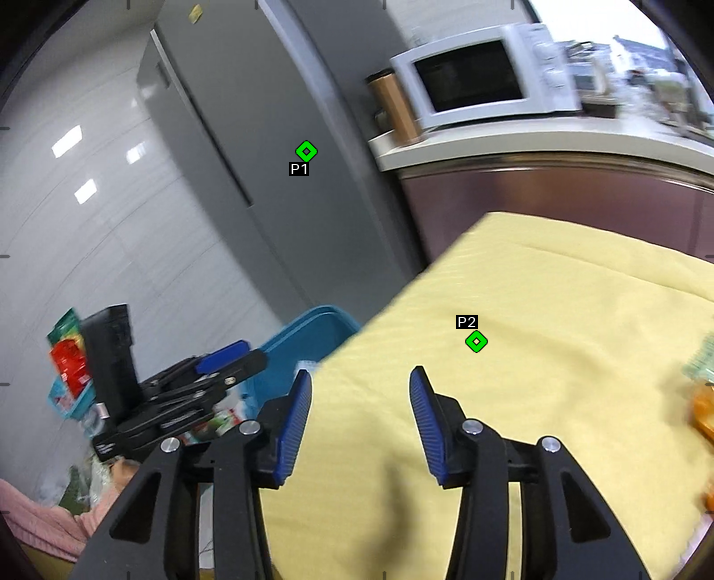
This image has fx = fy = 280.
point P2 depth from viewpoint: 211 millimetres
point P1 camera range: 570 millimetres
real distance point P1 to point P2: 585 millimetres
